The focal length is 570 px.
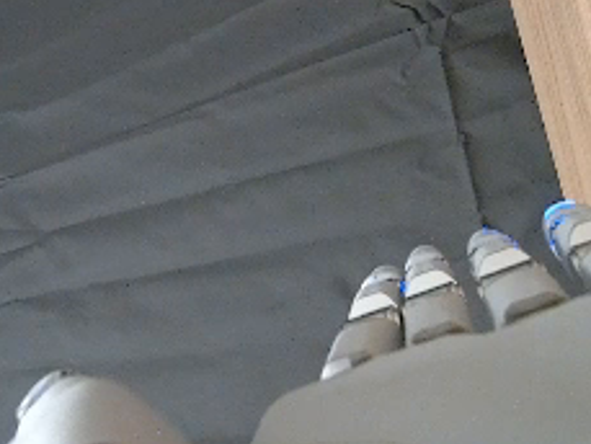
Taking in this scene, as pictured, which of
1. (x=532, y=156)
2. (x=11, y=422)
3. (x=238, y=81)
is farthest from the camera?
(x=11, y=422)

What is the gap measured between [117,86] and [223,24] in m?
0.167

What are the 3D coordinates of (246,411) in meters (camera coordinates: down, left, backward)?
(0.208, 0.059, -0.698)

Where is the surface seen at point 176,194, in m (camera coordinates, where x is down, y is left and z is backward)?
(-0.033, 0.152, -0.727)

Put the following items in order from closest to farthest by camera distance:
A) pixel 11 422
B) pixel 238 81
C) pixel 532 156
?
pixel 532 156 < pixel 238 81 < pixel 11 422

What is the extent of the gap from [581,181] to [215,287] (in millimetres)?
430

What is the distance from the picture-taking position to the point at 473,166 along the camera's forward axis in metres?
0.608

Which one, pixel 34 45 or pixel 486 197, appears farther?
pixel 34 45

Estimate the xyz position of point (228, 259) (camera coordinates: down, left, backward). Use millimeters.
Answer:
(41, 83, -709)

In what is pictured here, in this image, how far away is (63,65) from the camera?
783 millimetres

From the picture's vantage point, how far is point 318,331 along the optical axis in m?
0.672

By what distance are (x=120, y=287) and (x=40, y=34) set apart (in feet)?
1.162

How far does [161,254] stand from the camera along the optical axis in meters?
0.734

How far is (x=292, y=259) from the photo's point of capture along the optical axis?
2.242ft

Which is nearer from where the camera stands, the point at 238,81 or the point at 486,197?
the point at 486,197

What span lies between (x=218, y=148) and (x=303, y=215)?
5.28 inches

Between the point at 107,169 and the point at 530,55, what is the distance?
528mm

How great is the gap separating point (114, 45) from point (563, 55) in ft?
1.857

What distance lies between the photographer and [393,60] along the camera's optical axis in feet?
2.060

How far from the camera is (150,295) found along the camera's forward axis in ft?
2.420

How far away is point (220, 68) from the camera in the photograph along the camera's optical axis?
0.705 metres

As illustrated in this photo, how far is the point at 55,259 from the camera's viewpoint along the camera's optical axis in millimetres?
775

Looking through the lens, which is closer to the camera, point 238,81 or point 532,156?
point 532,156
